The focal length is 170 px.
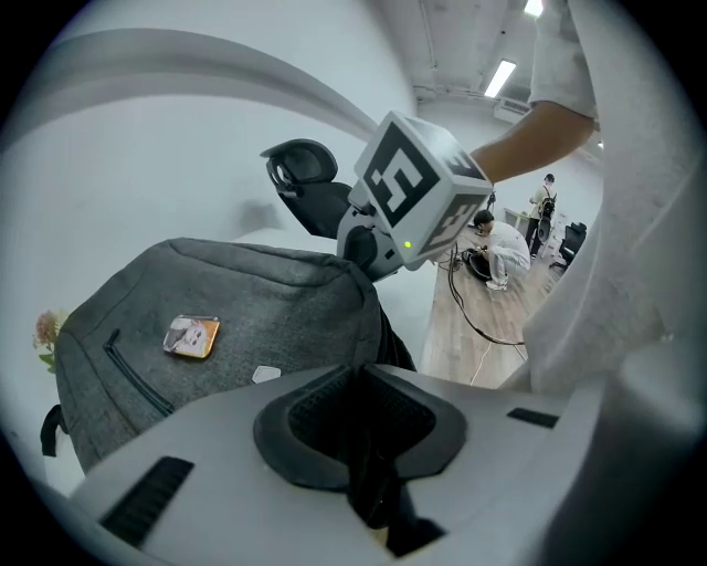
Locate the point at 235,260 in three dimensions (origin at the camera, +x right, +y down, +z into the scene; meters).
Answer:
(-0.171, -0.032, 0.209)

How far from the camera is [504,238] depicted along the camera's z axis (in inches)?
51.56

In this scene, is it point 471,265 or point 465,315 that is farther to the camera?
point 471,265

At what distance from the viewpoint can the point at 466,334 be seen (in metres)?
1.072

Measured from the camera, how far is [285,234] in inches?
19.76

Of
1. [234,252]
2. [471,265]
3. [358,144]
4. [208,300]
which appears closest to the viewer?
[208,300]

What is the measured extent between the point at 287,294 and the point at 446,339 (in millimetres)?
1192

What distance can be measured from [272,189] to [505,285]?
7.488 feet

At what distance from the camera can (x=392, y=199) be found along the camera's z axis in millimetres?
108

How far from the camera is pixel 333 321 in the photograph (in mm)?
152

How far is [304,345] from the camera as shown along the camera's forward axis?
13.9cm

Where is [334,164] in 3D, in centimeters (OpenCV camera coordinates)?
(-6.3, -35.9, 44.1)

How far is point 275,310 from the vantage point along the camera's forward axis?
0.157 m

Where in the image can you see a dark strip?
(373, 485)

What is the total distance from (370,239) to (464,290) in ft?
5.663

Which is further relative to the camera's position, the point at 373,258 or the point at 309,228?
the point at 309,228

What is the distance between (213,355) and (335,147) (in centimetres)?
145.6

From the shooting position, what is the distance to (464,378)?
2.649ft
